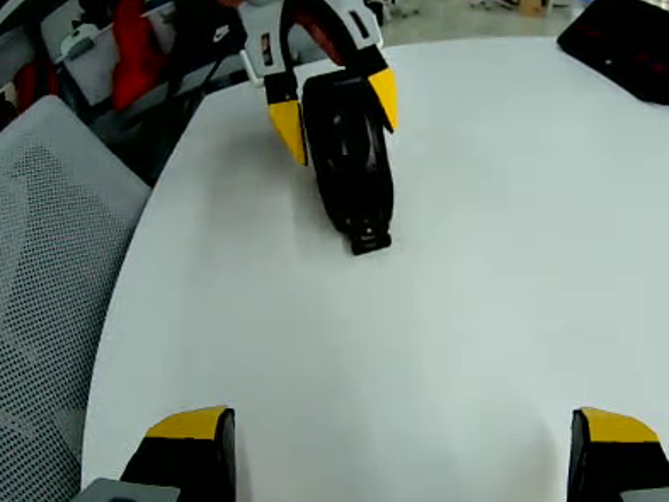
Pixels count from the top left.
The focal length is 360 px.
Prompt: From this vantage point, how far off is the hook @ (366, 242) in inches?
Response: 8.4 inches

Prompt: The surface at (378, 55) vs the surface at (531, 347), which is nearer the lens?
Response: the surface at (531, 347)

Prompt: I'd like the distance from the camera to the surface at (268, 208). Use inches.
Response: 10.8 inches

